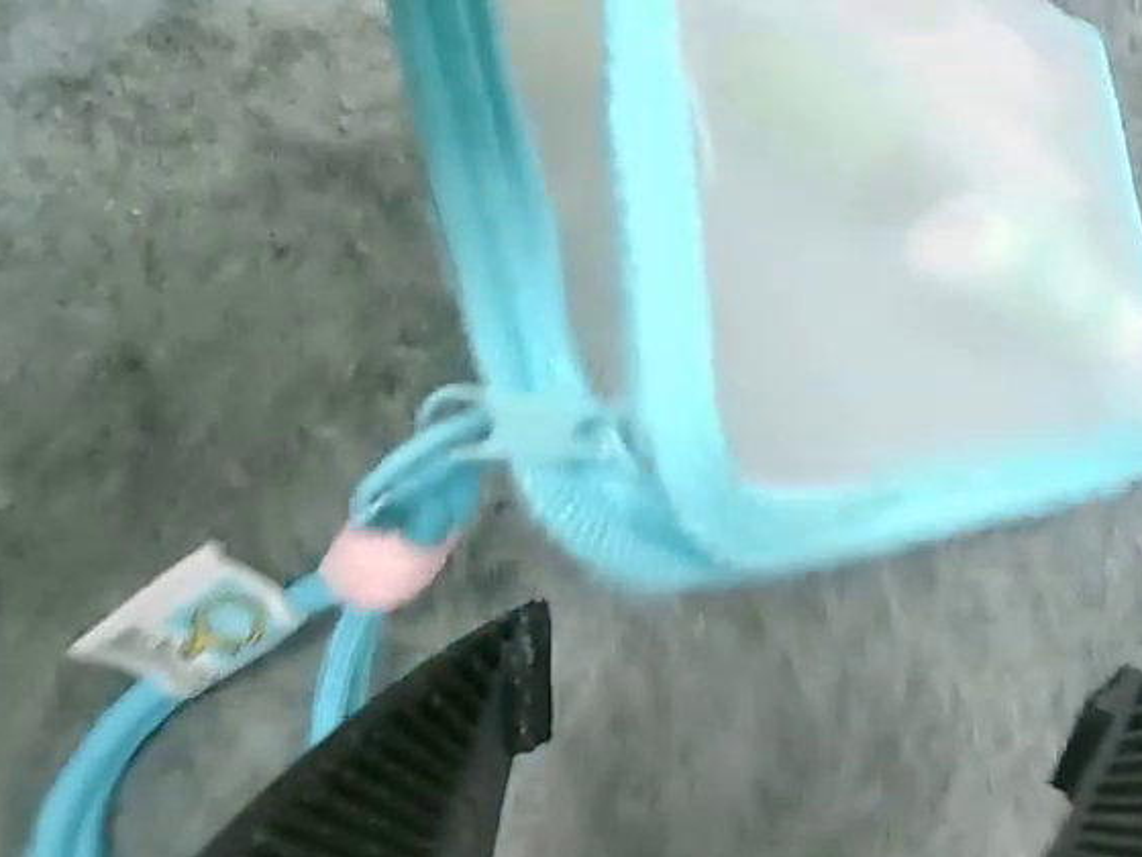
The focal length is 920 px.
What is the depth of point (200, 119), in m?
0.190
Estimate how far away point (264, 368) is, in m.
0.190
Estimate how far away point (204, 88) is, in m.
0.191
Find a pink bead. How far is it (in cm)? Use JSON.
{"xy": [372, 570], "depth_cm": 17.0}
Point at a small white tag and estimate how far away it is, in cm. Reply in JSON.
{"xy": [213, 613], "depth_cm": 18.1}
